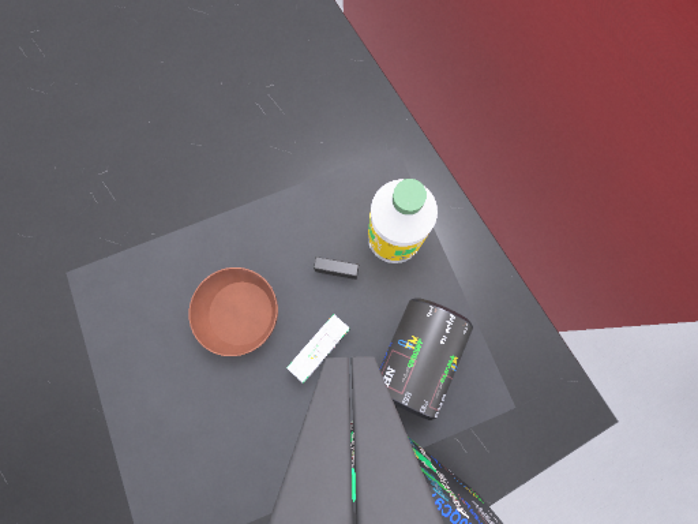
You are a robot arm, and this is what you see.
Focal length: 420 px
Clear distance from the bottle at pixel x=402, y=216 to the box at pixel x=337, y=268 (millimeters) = 26 millimeters
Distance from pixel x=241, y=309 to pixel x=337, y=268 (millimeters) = 125 millimeters
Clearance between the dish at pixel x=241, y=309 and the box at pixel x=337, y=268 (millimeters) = 52 millimeters
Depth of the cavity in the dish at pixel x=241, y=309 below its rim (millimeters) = 32 millimeters
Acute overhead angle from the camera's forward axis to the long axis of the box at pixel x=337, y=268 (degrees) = 76°
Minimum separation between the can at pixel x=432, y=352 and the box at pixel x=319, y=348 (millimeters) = 47 millimeters
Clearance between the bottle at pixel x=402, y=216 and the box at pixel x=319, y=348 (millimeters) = 88 millimeters
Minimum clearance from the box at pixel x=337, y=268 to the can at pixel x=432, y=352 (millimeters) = 66 millimeters
